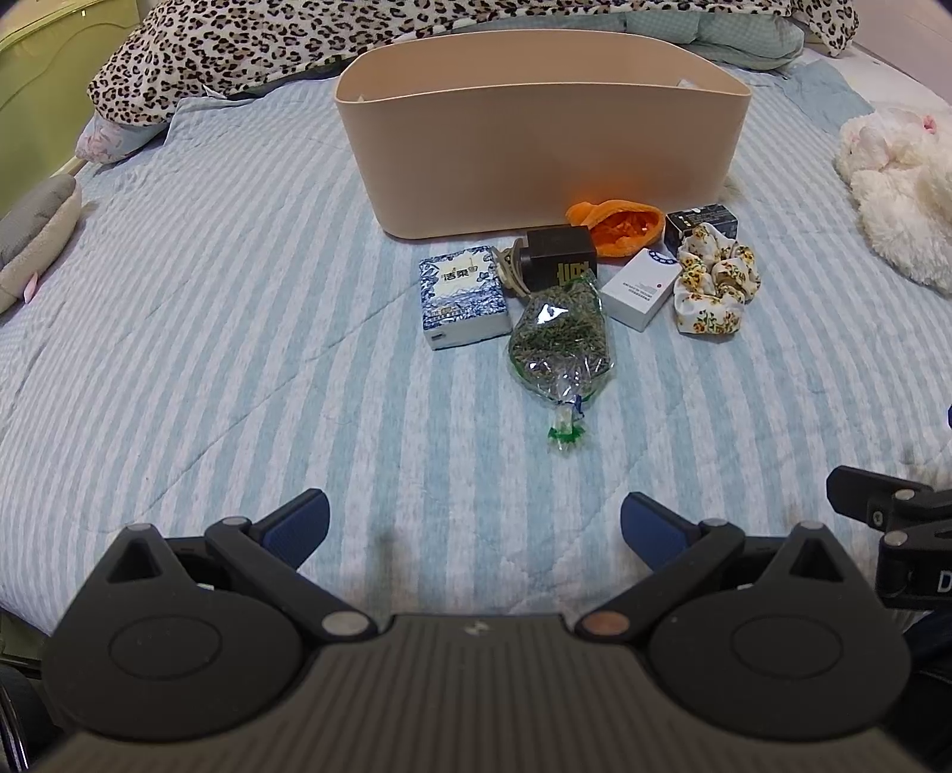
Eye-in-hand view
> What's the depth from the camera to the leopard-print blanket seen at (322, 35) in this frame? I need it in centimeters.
53.8 centimeters.
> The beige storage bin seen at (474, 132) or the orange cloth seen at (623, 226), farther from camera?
The orange cloth.
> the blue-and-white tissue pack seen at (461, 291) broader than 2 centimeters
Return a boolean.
True
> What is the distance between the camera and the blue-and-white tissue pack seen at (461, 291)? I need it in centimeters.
25.1 centimeters.
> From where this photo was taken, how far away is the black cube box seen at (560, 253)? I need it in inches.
9.9 inches.
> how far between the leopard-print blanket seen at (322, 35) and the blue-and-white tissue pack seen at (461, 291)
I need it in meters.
0.665 meters.
